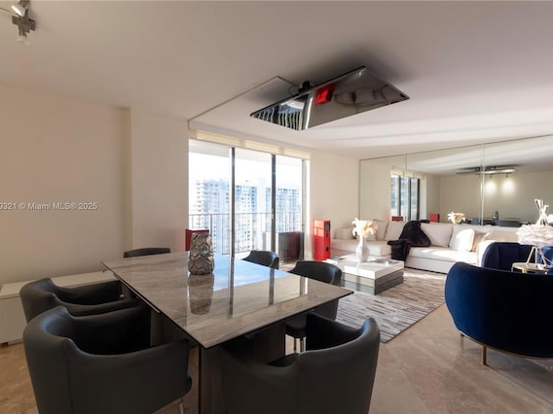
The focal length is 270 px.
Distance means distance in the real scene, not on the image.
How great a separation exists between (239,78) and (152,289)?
197cm

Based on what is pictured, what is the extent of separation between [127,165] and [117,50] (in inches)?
67.7

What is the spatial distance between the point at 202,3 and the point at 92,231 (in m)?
2.89

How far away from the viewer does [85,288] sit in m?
2.14

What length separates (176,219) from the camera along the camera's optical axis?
12.7 ft

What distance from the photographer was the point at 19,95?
2.88 m

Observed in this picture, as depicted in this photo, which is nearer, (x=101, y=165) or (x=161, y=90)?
(x=161, y=90)

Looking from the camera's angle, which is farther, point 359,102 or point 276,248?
point 276,248

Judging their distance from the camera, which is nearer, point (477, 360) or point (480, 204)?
point (477, 360)

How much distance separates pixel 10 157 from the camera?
284cm

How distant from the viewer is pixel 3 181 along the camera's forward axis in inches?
111

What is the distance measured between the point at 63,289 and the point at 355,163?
629 centimetres

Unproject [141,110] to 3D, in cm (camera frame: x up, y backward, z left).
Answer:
(123, -351, 171)

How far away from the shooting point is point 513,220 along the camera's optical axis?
488 cm

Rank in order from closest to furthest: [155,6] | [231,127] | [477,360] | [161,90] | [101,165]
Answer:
1. [155,6]
2. [477,360]
3. [161,90]
4. [101,165]
5. [231,127]

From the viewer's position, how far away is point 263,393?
3.23ft

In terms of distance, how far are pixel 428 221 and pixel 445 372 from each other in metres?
4.40

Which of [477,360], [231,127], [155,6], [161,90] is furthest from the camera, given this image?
[231,127]

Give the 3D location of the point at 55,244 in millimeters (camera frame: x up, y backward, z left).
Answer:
(-416, -3099, 2452)

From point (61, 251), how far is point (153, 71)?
2.26 metres

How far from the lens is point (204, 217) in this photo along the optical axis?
4810 mm

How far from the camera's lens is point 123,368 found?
3.50 feet

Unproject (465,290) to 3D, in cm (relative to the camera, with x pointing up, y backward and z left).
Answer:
(-65, -209, -149)
